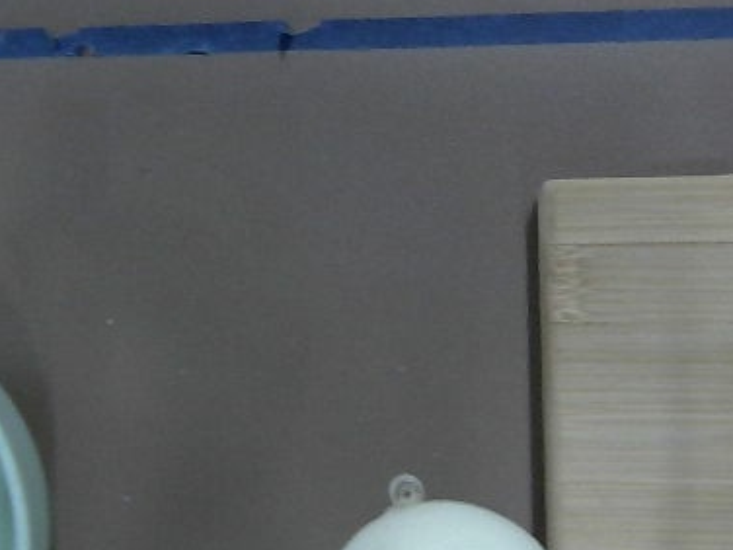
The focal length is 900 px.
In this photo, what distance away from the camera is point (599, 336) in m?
0.270

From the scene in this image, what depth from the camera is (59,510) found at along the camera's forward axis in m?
0.299

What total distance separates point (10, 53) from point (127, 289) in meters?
0.090

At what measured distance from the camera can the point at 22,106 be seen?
0.302 meters

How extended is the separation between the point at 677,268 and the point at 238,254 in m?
0.136

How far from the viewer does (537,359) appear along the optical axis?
0.282 meters

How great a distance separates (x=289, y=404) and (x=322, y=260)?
0.047m

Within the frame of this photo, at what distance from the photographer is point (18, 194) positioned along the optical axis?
302 millimetres

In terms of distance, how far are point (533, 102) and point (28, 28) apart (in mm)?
170

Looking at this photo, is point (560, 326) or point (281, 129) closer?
point (560, 326)

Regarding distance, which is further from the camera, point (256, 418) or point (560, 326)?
point (256, 418)

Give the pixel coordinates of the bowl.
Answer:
[10, 525]

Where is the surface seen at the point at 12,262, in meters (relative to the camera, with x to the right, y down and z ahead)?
(-0.118, -0.004, 0.302)

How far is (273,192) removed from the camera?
29.2cm

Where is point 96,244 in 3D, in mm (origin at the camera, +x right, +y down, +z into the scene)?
(-89, -10, 298)

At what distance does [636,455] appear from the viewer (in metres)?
0.269

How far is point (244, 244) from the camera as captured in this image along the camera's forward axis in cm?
29.3

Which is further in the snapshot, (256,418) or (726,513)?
(256,418)
